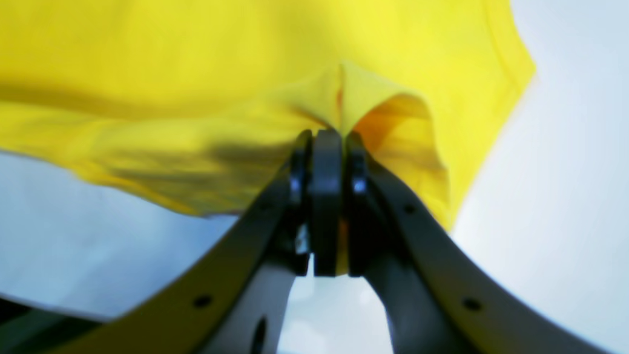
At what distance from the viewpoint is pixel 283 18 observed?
21.6cm

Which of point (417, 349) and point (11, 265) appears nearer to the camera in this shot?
point (417, 349)

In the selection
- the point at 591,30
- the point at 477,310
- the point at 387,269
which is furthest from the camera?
the point at 591,30

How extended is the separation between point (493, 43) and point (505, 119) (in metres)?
0.050

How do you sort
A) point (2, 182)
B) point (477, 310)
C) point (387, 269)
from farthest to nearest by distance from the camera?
point (2, 182)
point (387, 269)
point (477, 310)

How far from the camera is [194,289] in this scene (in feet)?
0.202

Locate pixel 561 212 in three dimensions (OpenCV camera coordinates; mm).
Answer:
(172, 25, 219)

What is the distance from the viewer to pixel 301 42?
21.7cm

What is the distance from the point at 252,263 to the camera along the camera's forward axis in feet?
0.221

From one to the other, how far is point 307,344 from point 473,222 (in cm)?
15.7

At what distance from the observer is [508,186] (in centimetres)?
22.3

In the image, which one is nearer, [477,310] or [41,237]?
[477,310]

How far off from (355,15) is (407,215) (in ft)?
0.557

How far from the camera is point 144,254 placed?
10.63 inches

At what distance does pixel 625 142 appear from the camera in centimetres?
20.8

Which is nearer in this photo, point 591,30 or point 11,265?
point 591,30

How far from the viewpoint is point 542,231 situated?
0.222 metres

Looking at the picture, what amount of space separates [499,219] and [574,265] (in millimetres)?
63

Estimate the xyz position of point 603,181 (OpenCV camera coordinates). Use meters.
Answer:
(0.197, 0.003, 0.213)

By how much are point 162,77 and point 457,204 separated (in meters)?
0.218

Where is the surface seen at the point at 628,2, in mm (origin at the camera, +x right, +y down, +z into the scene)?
(202, -113, 200)

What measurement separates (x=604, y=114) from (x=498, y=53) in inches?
3.27

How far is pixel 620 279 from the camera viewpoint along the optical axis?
0.216m
